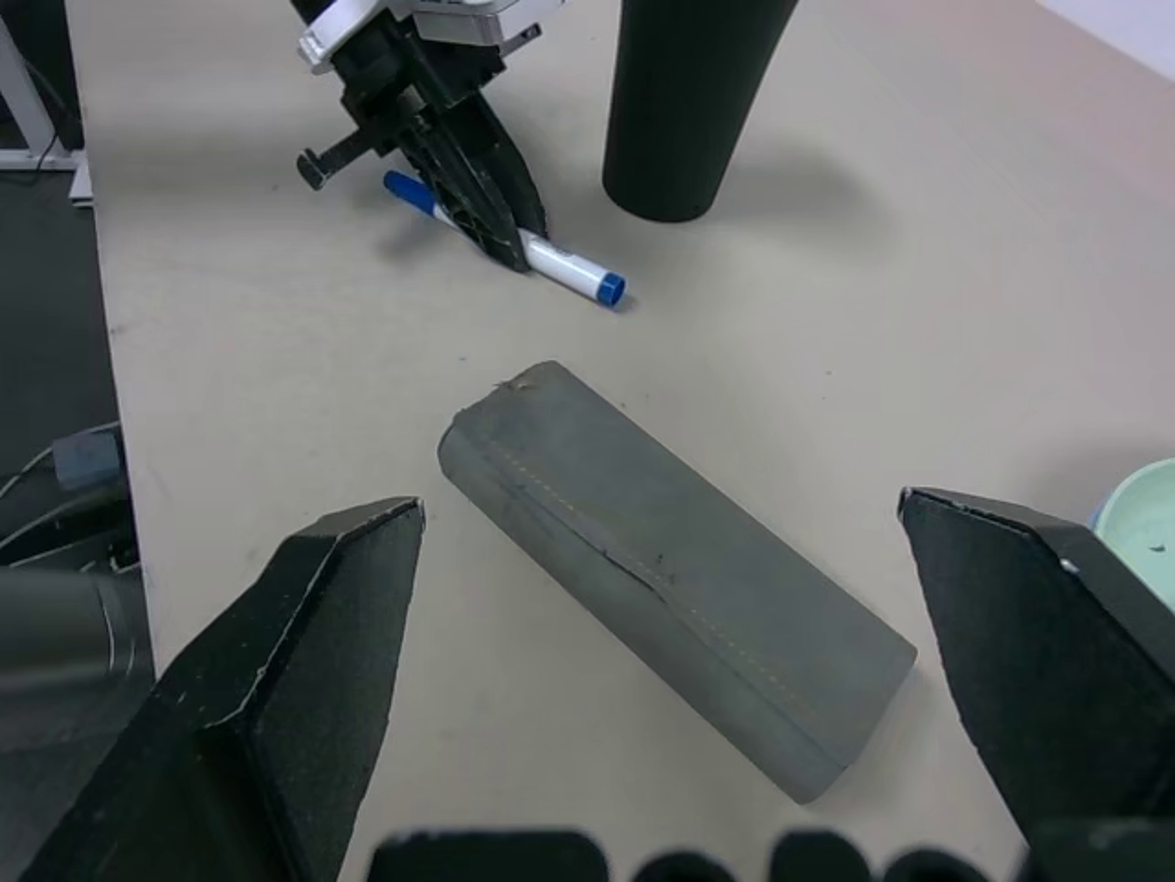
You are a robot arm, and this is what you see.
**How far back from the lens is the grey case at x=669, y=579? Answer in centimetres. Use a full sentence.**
The grey case at x=669, y=579 lies at roughly 21.1 centimetres from the camera.

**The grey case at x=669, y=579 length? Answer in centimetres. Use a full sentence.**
Based on the photo, the length of the grey case at x=669, y=579 is estimated at 15.0 centimetres.

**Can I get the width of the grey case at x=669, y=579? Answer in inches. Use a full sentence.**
To grasp the grey case at x=669, y=579, the gripper must open about 2.2 inches.

